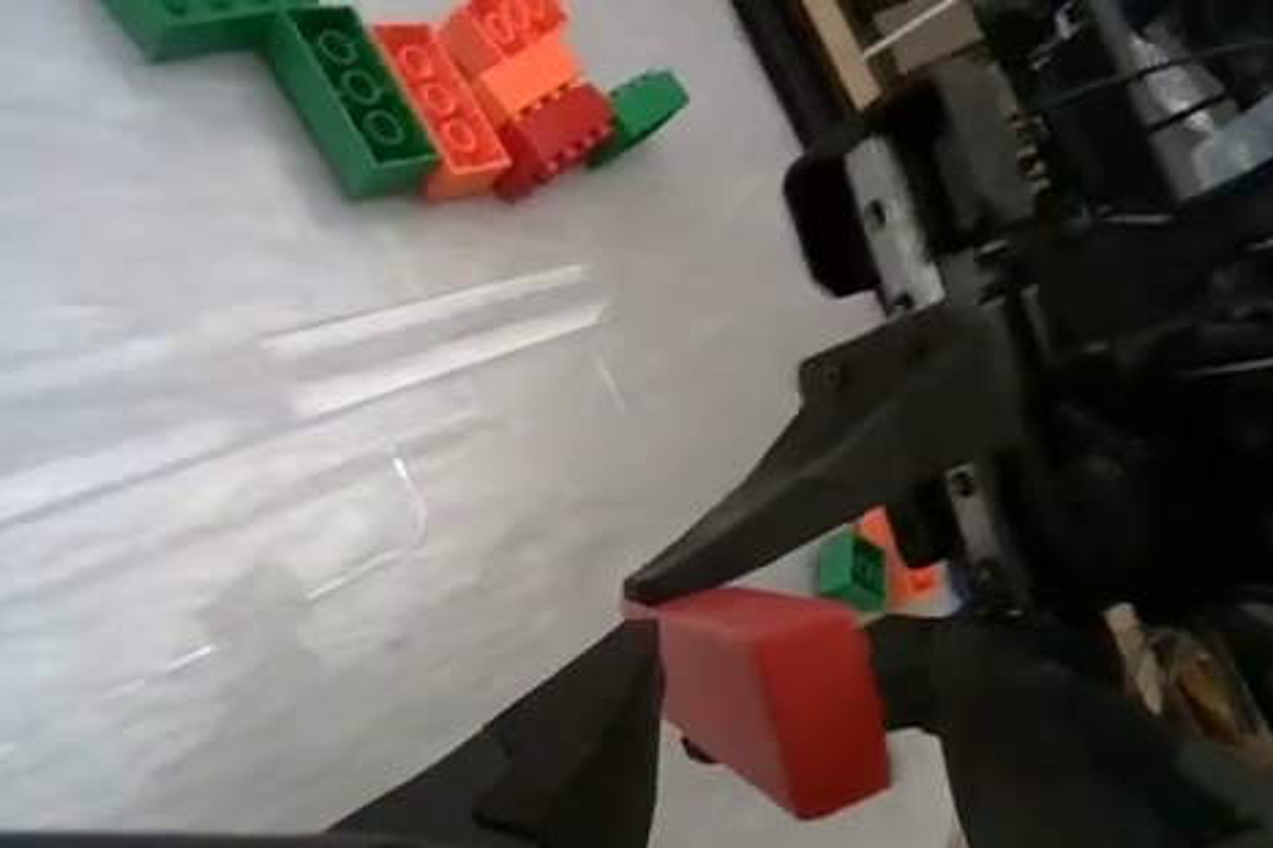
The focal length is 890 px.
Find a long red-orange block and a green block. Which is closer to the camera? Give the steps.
Long red-orange block: at (560, 132), depth ≈ 37.0 cm
Green block: at (328, 64), depth ≈ 31.0 cm
Depths: 31.0 < 37.0
Closer to the camera: green block
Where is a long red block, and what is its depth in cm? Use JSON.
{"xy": [772, 693], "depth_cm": 11.4}
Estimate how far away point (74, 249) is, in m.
0.25
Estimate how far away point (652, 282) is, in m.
0.43
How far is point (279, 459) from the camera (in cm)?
27.5
